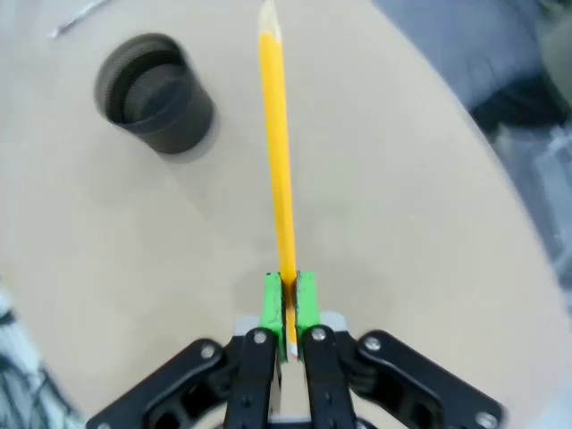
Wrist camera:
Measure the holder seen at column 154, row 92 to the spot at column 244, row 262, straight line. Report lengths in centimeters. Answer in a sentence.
Between the holder seen at column 154, row 92 and the spot at column 244, row 262, the distance is 19.1 cm.
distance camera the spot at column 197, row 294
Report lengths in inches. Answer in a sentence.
Looking through the camera, the spot at column 197, row 294 is about 12.2 in away.
